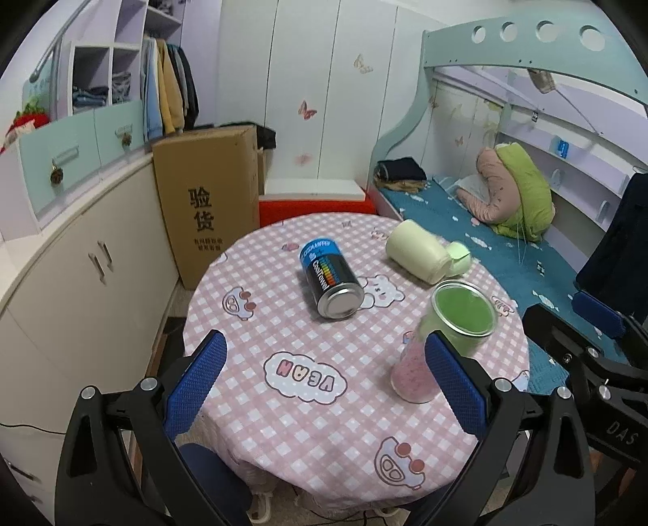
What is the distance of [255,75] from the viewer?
1228mm

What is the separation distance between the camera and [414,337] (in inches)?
8.63

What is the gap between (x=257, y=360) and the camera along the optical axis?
0.277 meters

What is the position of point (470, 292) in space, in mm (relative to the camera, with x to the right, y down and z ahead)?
(137, 27, 206)

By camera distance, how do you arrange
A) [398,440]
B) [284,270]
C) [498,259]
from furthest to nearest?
[498,259]
[284,270]
[398,440]

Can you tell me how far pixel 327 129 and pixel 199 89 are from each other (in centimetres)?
91.8

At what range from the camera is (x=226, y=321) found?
1.047 ft

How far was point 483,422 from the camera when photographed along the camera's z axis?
0.054 meters

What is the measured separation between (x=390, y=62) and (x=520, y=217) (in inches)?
51.95

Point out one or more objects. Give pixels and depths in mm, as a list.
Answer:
- green cap (458, 257): 397 mm
- cardboard box (207, 202): 1013 mm
- bed (506, 251): 1108 mm
- cream bottle (417, 257): 390 mm

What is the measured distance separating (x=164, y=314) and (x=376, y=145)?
1705 millimetres

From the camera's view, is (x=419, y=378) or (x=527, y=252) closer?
(x=419, y=378)

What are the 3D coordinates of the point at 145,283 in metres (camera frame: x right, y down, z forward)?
(-0.770, 0.084, 0.879)

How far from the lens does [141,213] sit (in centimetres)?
82.6

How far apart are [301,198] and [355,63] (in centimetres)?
101.4

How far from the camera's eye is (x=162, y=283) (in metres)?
1.043

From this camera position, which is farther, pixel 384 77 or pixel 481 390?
pixel 384 77

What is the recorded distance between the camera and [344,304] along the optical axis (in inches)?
12.56
